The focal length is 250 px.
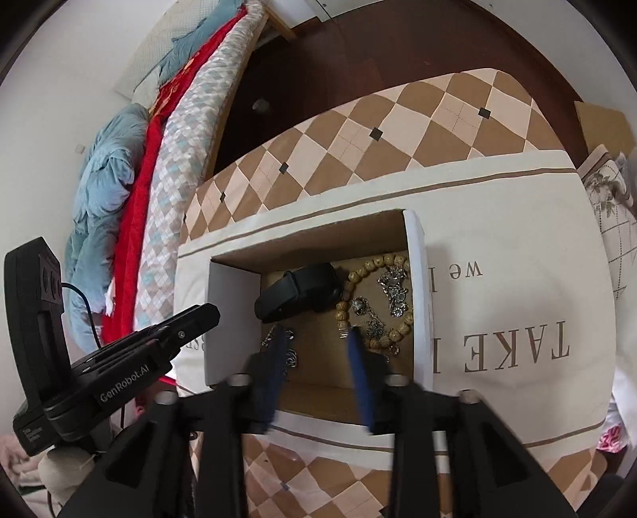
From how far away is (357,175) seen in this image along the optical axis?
227 millimetres

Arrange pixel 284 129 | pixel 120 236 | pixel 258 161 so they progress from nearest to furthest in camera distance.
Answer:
pixel 258 161, pixel 120 236, pixel 284 129

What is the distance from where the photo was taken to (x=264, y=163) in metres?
0.305

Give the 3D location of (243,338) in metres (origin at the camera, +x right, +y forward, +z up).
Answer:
(-0.073, 0.233, -0.068)

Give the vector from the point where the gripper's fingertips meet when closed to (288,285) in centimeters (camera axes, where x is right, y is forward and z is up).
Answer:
(-2.2, 5.5, 2.6)

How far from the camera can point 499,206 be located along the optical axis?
0.500 feet

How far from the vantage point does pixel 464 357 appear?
0.151m

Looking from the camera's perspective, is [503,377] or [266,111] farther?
[266,111]

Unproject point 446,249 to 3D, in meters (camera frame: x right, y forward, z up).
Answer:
(0.102, 0.173, 0.017)

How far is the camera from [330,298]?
201mm

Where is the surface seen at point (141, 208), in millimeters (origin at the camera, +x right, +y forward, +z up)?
(-427, 476, 153)

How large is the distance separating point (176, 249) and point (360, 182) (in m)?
0.416

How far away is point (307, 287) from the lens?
7.17 inches

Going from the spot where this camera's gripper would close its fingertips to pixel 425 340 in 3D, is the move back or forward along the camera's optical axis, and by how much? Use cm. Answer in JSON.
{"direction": "back", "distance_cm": 2.0}

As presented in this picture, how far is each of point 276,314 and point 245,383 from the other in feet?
0.429

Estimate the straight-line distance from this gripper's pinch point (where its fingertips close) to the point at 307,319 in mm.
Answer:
100

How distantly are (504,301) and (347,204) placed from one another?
0.536 feet

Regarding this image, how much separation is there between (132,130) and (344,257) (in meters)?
0.938

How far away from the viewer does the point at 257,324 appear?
253 mm

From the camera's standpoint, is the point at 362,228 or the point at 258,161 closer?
the point at 362,228

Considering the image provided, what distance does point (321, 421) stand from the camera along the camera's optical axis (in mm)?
202

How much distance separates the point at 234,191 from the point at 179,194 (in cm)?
24.8

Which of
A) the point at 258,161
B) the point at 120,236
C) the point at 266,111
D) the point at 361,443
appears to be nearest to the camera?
the point at 361,443

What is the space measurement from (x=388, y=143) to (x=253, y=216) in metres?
0.181

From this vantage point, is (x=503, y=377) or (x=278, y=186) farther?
(x=278, y=186)

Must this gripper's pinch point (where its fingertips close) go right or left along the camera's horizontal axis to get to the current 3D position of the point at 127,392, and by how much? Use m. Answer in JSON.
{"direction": "left", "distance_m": 0.089}

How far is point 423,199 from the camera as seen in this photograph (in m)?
0.189
